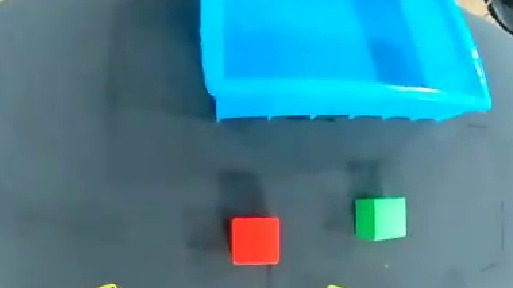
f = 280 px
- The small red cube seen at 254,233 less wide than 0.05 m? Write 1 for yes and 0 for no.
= 1
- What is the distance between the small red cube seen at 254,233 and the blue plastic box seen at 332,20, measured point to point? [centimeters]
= 19.8
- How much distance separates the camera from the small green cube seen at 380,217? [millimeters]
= 175
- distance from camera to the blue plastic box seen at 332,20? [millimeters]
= 210
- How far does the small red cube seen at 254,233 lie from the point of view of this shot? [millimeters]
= 174
